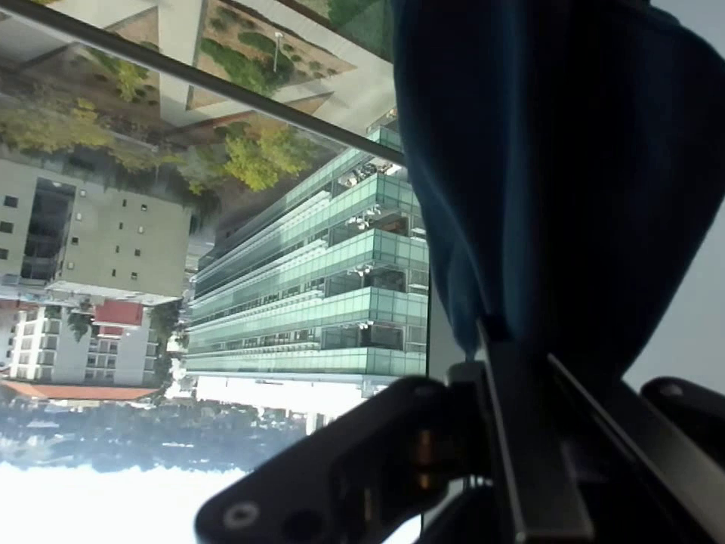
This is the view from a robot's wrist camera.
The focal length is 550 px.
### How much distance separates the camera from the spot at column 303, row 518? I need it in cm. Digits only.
8.4

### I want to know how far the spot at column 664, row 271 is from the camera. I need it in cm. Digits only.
12.9

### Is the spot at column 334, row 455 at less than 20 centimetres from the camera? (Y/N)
Y.

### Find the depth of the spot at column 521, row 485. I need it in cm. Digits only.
8.0

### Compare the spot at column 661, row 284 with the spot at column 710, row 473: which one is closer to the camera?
spot at column 710, row 473

